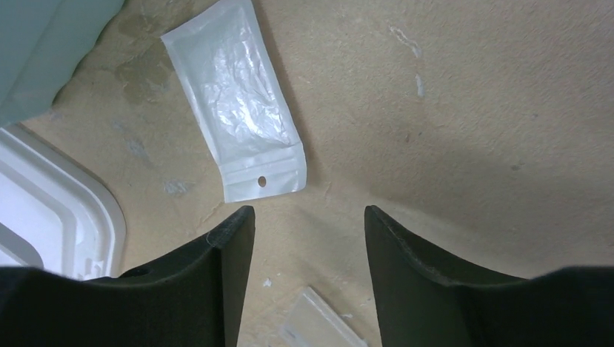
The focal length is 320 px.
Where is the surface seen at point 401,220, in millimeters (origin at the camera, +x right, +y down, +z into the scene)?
(48, 24, 161)

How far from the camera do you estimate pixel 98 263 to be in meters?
0.255

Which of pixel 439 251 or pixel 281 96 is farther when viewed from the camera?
pixel 281 96

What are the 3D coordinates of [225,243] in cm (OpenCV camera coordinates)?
(-2.5, 2.2, 9.8)

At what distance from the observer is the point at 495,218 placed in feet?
0.473

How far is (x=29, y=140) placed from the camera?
0.803 feet

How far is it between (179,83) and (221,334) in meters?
0.139

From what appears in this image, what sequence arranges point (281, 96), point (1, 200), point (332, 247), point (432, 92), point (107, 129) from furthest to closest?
point (1, 200) → point (107, 129) → point (332, 247) → point (281, 96) → point (432, 92)

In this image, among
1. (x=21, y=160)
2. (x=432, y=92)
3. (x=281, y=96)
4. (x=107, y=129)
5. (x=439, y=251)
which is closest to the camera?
(x=439, y=251)

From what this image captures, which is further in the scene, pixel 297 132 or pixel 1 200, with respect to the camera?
pixel 1 200

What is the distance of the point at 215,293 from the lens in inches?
3.49

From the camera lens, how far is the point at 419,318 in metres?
0.072

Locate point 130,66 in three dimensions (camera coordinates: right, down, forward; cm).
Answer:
(-10.4, -6.3, 19.1)

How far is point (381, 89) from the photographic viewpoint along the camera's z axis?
14.4 cm

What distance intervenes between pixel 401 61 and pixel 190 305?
12.1 centimetres

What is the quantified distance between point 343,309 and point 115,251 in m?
0.181

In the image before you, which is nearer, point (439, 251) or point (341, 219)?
point (439, 251)

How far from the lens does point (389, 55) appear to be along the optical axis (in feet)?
0.452

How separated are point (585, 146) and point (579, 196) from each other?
0.021 meters

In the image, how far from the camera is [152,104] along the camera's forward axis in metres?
0.195

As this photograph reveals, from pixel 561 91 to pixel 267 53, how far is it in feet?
0.405

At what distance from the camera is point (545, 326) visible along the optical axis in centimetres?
3.8

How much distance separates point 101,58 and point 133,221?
0.114 meters
